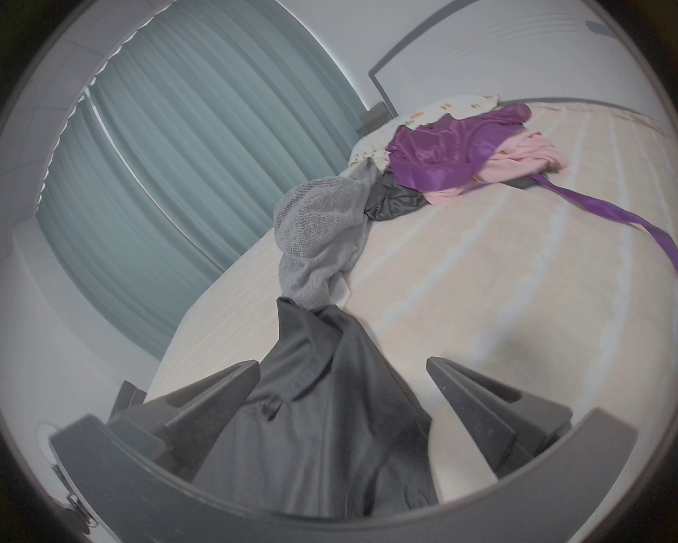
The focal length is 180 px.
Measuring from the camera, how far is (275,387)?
0.15 meters

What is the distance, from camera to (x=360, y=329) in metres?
0.15

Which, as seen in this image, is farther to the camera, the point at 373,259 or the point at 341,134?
the point at 341,134

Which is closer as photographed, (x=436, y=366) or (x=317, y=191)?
(x=436, y=366)

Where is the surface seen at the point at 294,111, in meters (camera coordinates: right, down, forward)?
(-0.318, -1.143, 1.022)

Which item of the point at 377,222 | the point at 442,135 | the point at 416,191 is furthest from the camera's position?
the point at 377,222

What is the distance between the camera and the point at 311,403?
13.4 cm

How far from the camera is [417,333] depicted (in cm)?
13.4

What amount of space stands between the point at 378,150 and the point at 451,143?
2.039 feet

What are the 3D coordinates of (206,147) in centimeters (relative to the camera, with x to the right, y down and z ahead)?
(-93.0, -87.1, 94.2)

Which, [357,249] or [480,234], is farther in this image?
[357,249]

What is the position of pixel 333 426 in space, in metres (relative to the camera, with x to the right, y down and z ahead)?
(-0.004, 0.111, 0.107)

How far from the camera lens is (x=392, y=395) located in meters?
0.10

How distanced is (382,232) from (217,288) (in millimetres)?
879

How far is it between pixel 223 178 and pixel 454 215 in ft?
4.73

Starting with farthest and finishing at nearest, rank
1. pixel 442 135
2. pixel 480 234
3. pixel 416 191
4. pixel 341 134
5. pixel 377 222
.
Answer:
1. pixel 341 134
2. pixel 377 222
3. pixel 416 191
4. pixel 442 135
5. pixel 480 234

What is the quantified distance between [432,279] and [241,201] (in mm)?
1407

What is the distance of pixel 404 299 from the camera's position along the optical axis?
0.546 feet

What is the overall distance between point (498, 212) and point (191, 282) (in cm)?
187.8

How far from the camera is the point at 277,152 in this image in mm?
1121

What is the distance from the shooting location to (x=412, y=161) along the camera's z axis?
23.8cm

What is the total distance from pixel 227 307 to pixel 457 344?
55.9 cm

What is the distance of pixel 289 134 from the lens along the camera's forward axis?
1089 mm
